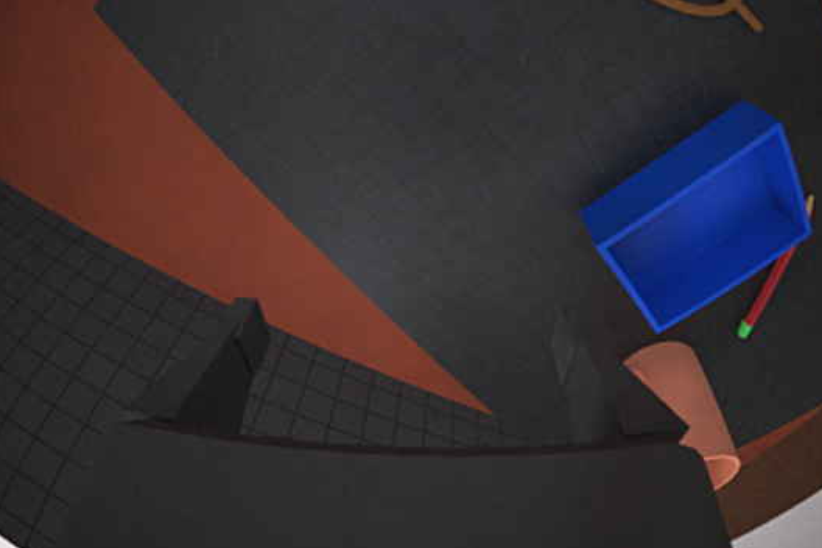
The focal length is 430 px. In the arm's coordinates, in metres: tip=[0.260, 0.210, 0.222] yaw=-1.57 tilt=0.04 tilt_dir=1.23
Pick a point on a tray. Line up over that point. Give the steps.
Tray: pixel (706, 220)
Spot straight below the gripper: (434, 160)
Error right in the image: about 0.170 m
Error up in the image: about -0.023 m
Image right, in the arm's axes = (cos(yaw), sin(yaw)) = (cos(-1.57), sin(-1.57)) = (0.001, -1.000)
Image up, in the arm's axes = (-sin(yaw), cos(yaw)) = (1.000, 0.001)
Move = error right * image right + error up * image up = 0.170 * (0.001, -1.000) + (-0.023) * (1.000, 0.001) = (-0.023, -0.170) m
Target = tip + move = (0.260, 0.210) + (-0.023, -0.170) = (0.237, 0.040) m
Distance to move = sqrt((-0.023)^2 + (-0.170)^2) = 0.172 m
Lined up before moving (within 0.02 m)? 0.172 >= 0.02, so no
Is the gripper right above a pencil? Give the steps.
Pencil: pixel (769, 284)
Spot straight below the gripper: (434, 160)
Error right in the image: about 0.246 m
Error up in the image: about -0.066 m
Image right, in the arm's axes = (cos(yaw), sin(yaw)) = (cos(-1.57), sin(-1.57)) = (0.001, -1.000)
Image up, in the arm's axes = (-sin(yaw), cos(yaw)) = (1.000, 0.001)
Move = error right * image right + error up * image up = 0.246 * (0.001, -1.000) + (-0.066) * (1.000, 0.001) = (-0.066, -0.246) m
Target = tip + move = (0.260, 0.210) + (-0.066, -0.246) = (0.194, -0.036) m
Distance to move = sqrt((-0.066)^2 + (-0.246)^2) = 0.255 m
Lined up (within 0.02 m)? 0.255 >= 0.02, so no
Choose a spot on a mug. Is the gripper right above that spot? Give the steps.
Mug: pixel (690, 402)
Spot straight below the gripper: (434, 160)
Error right in the image: about 0.179 m
Error up in the image: about -0.132 m
Image right, in the arm's axes = (cos(yaw), sin(yaw)) = (cos(-1.57), sin(-1.57)) = (0.001, -1.000)
Image up, in the arm's axes = (-sin(yaw), cos(yaw)) = (1.000, 0.001)
Move = error right * image right + error up * image up = 0.179 * (0.001, -1.000) + (-0.132) * (1.000, 0.001) = (-0.132, -0.179) m
Target = tip + move = (0.260, 0.210) + (-0.132, -0.179) = (0.128, 0.031) m
Distance to move = sqrt((-0.132)^2 + (-0.179)^2) = 0.222 m
Lined up (within 0.02 m)? 0.222 >= 0.02, so no
